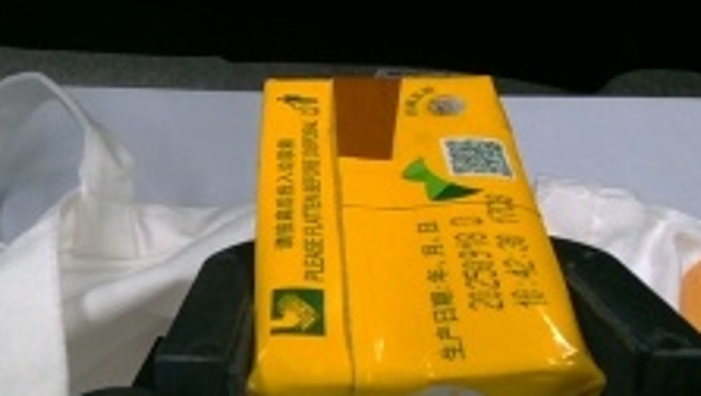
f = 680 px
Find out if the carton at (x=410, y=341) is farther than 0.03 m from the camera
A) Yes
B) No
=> A
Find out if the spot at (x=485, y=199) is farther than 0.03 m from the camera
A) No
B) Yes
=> B
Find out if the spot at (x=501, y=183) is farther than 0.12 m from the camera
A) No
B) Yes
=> A
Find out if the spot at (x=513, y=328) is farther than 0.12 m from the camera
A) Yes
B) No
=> B
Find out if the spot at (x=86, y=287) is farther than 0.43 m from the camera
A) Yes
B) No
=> B
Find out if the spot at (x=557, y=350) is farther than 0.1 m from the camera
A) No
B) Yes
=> A
